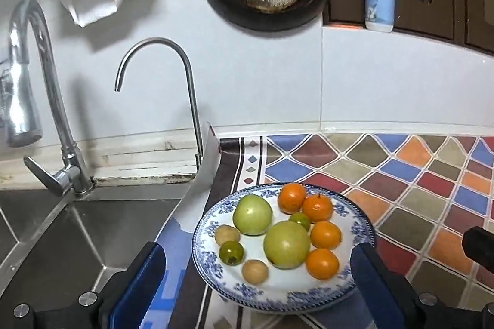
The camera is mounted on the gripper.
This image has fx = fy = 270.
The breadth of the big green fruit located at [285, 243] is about 48 millimeters.
